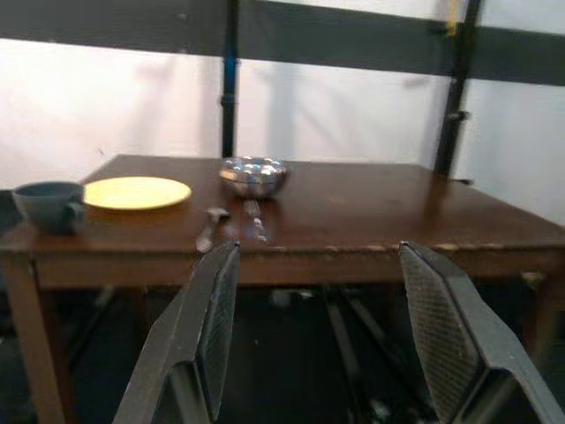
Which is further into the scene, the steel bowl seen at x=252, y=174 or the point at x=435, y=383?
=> The steel bowl seen at x=252, y=174
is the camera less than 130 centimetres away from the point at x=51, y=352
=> Yes
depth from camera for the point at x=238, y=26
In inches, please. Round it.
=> 39 inches
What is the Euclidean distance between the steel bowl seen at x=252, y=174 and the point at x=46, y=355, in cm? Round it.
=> 45 centimetres
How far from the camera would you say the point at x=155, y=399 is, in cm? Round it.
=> 6 centimetres
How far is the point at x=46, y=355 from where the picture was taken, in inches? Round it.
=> 21 inches
